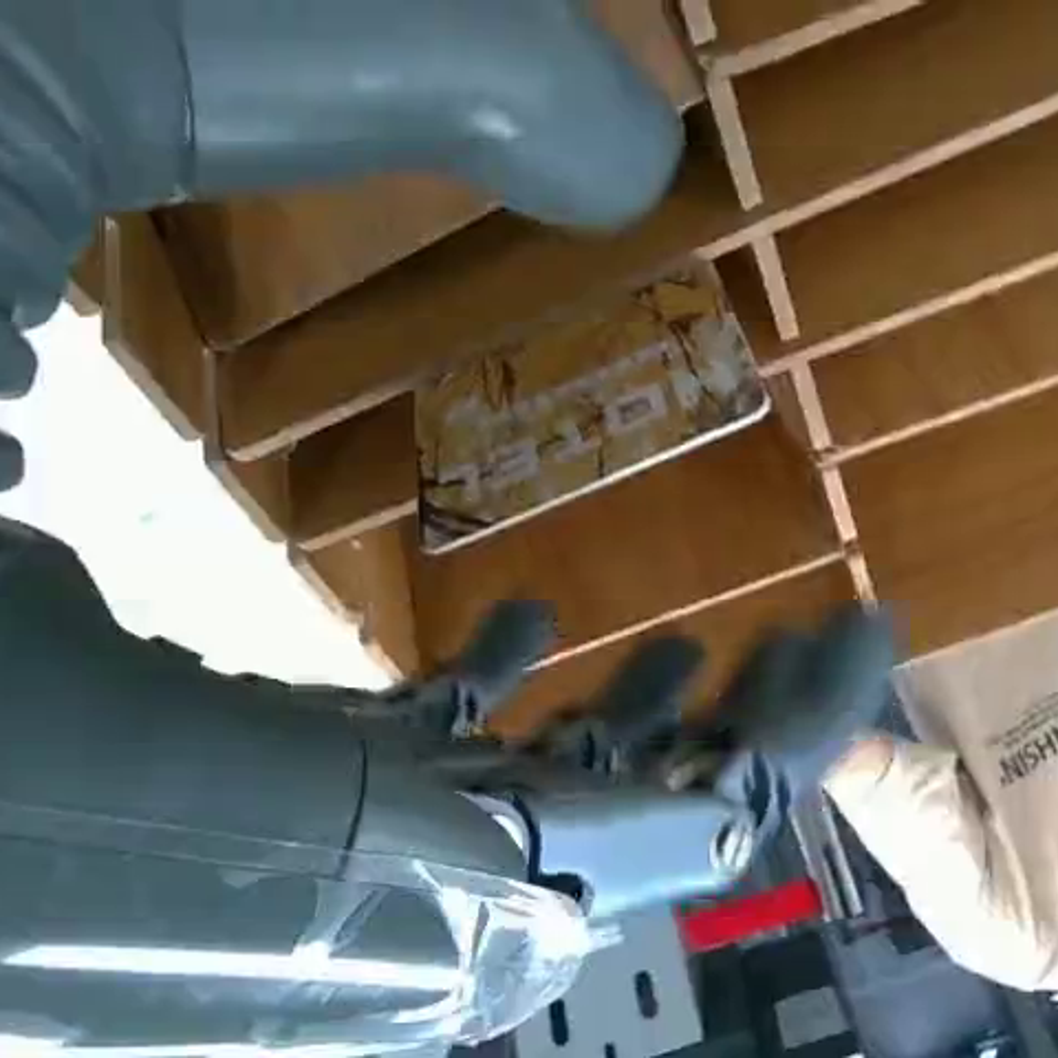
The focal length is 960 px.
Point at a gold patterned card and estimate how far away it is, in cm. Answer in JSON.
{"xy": [585, 413], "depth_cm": 14.2}
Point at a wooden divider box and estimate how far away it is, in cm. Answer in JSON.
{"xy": [1052, 243], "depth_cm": 16.4}
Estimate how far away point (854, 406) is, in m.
0.19
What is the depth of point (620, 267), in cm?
15.2
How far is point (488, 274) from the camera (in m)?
0.16
